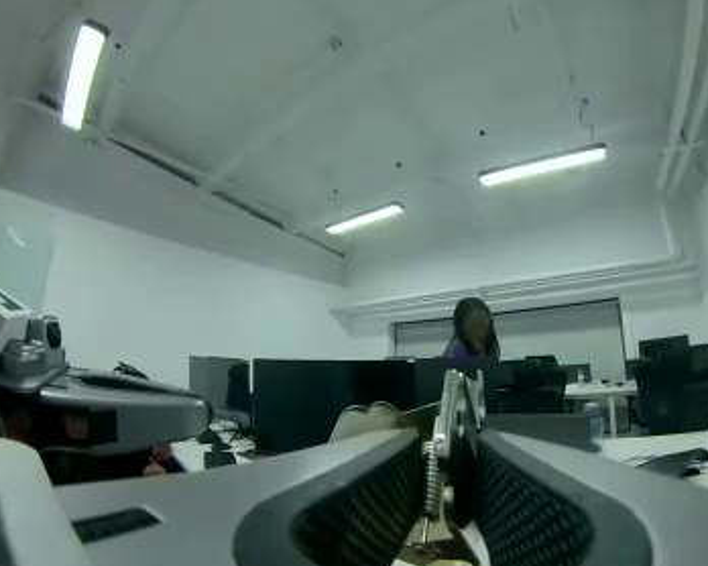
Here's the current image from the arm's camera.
Question: Estimate depth: point x=584, y=375. [m]
Answer: Approximately 2.78 meters.

Question: Which is more close to camera, point x=389, y=220 or point x=572, y=96?
Answer: Point x=572, y=96.

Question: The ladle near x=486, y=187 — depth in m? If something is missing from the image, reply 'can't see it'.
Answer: can't see it

Question: How far does the camera sit from the person near x=470, y=326 in m? If something is missing from the image, reply 'can't see it'.
Answer: Approximately 1.67 meters.

